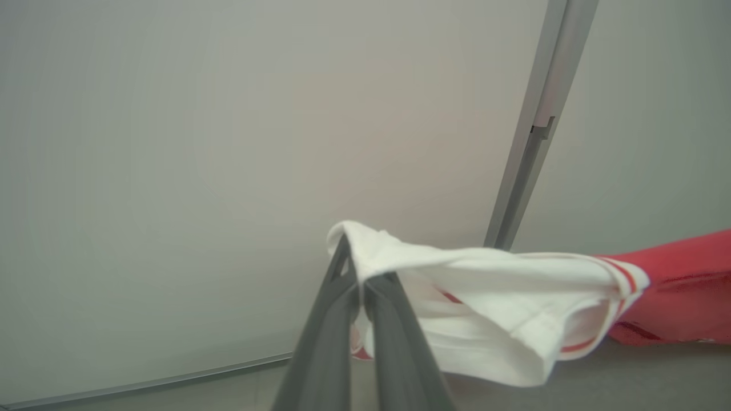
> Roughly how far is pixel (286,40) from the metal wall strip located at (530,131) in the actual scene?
Roughly 334 millimeters in a straight line.
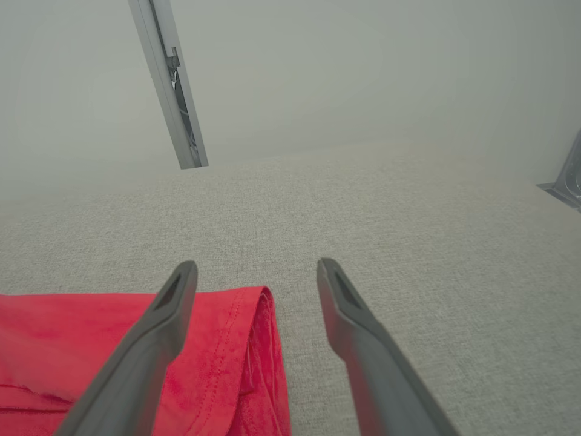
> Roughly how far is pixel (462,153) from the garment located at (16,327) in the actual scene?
Roughly 480 millimeters in a straight line.
